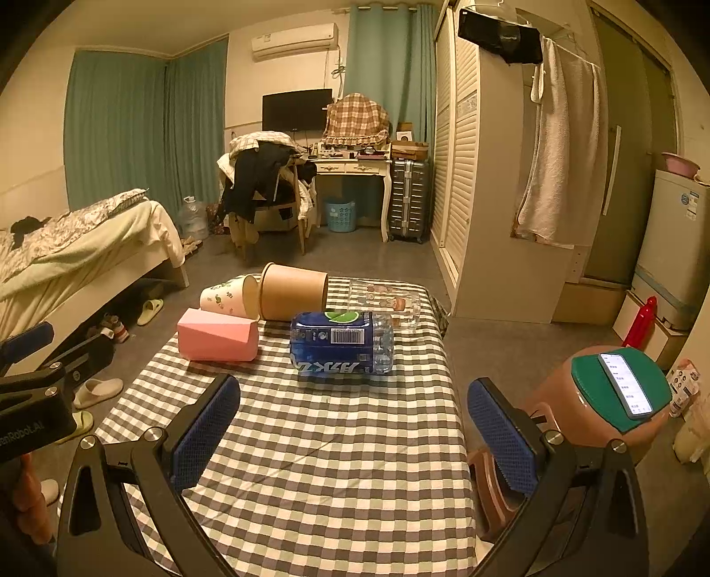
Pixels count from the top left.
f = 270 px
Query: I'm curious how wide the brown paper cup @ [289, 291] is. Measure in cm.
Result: 9.2 cm
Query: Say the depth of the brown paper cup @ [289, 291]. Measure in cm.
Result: 36.2 cm
